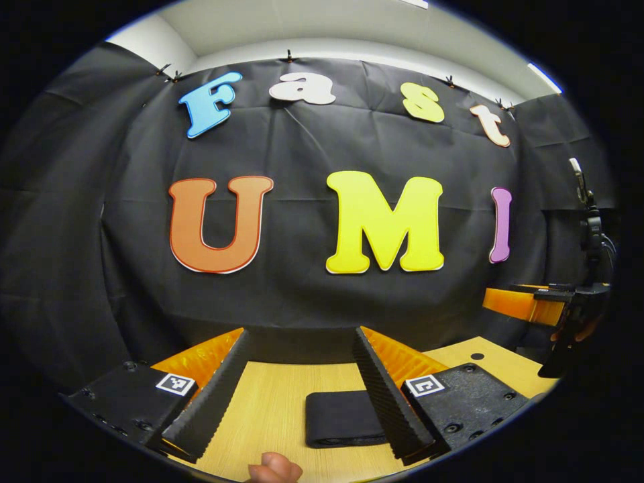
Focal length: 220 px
For the surface at (x=212, y=165) versus the surface at (x=388, y=398), the deeper object is the surface at (x=212, y=165).
The surface at (x=351, y=387) has a depth from the camera of 53.5 cm.
The surface at (x=424, y=164) sits 62.8 cm from the camera.
The surface at (x=424, y=164) and the surface at (x=258, y=204) sit about 55.6 cm from each other.
From the viewpoint of this photo, the surface at (x=258, y=204) is 57.0 cm away.
The depth of the surface at (x=329, y=192) is 59.8 cm.
